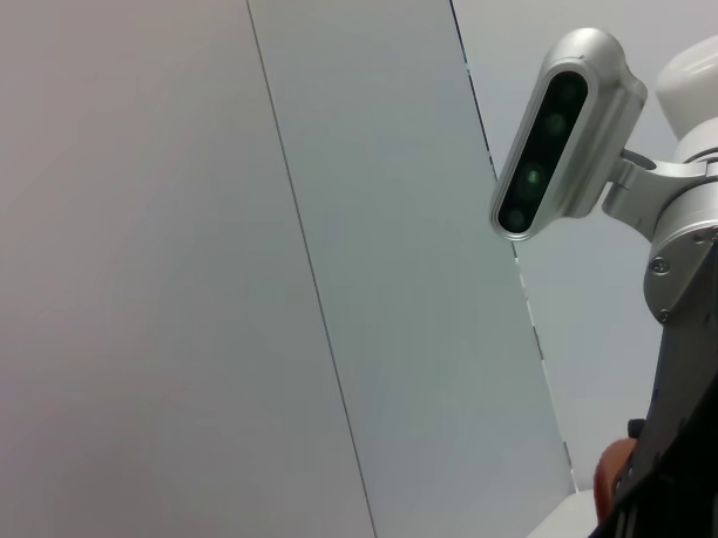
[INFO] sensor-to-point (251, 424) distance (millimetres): 495
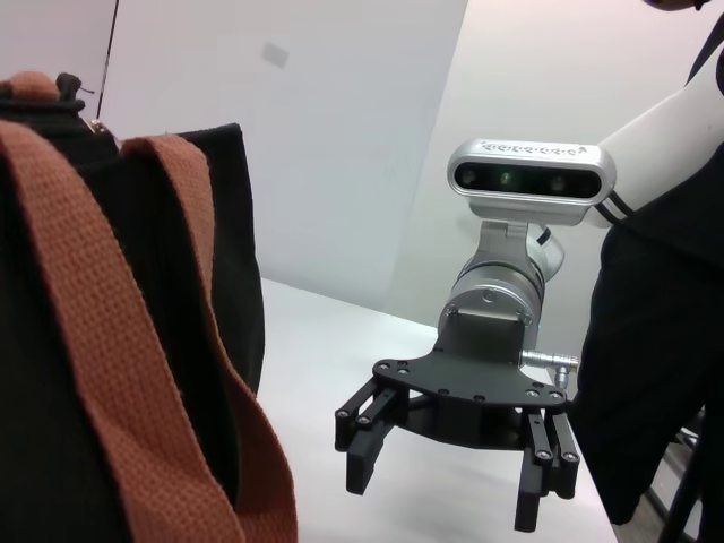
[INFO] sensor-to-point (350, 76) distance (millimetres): 823
